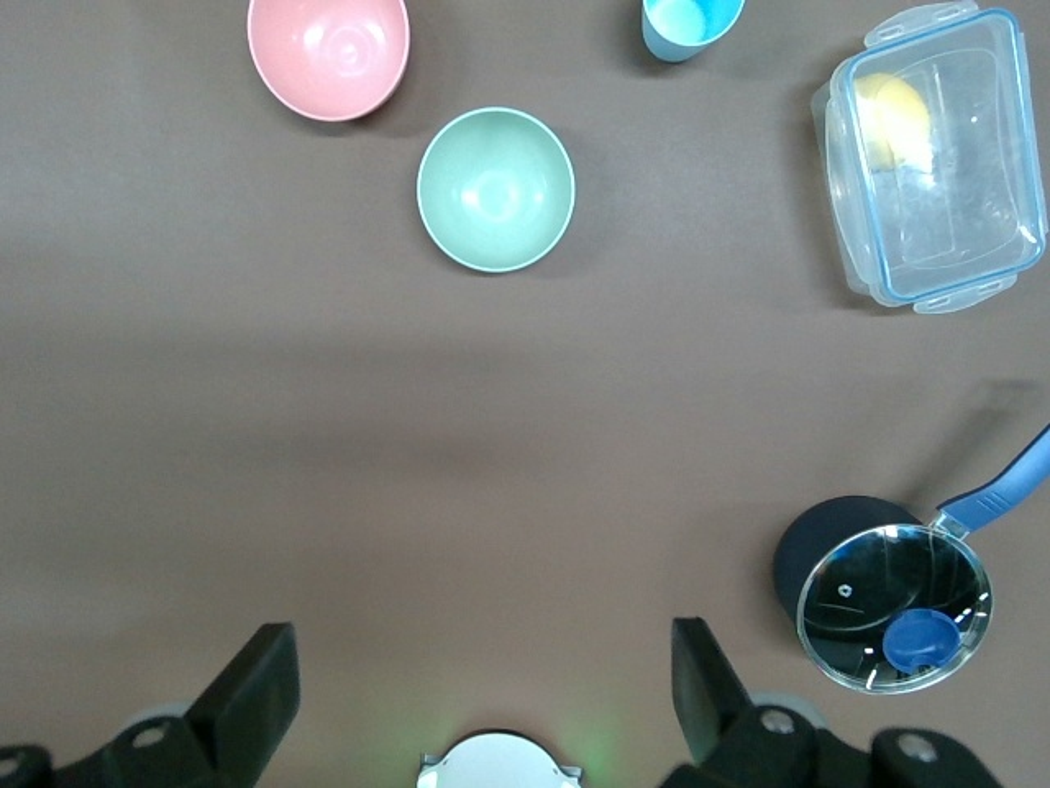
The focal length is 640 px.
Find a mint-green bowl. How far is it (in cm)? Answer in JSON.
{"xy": [497, 184], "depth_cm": 58.6}
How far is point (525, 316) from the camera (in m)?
0.618
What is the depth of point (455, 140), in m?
0.555
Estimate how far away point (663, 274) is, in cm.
60.4
